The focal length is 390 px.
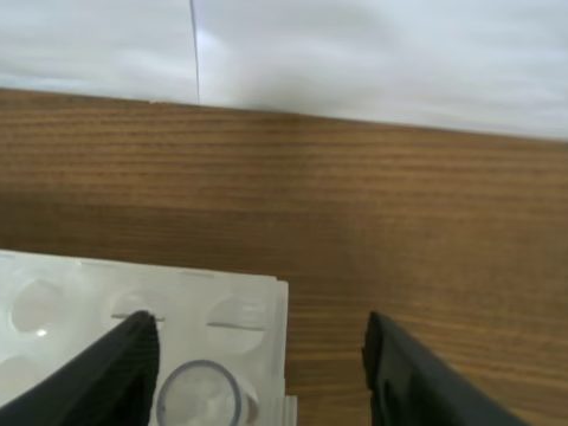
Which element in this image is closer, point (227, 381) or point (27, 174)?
point (227, 381)

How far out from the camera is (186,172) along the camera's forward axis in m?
0.24

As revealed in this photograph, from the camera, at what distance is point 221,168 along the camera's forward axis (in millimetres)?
248

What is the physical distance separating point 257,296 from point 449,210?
0.577 ft

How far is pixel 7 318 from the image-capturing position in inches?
4.47

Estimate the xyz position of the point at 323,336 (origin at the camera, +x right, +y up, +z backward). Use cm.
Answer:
(2.1, -6.7, -21.0)

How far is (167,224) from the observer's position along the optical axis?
0.23m

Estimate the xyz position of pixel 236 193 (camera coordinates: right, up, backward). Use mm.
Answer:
(-30, 12, -242)

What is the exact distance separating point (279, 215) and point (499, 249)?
0.14 metres

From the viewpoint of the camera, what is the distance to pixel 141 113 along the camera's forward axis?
25.9 cm

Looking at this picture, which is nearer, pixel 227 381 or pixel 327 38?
pixel 227 381

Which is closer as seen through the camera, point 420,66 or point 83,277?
point 83,277

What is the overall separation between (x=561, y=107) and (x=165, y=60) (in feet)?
0.84

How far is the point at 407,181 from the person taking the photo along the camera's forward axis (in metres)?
0.26

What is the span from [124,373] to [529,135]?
31.2cm

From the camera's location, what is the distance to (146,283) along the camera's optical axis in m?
0.12

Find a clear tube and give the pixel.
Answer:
(199, 391)

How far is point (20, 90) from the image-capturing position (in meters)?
0.26
